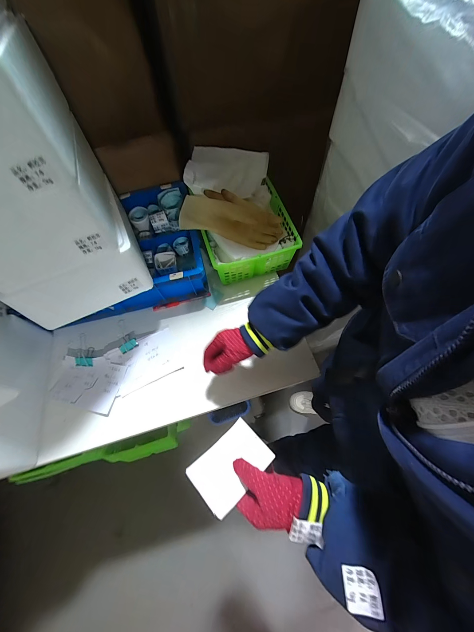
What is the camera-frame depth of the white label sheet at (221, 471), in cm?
35.0
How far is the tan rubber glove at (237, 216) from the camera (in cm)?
62.9
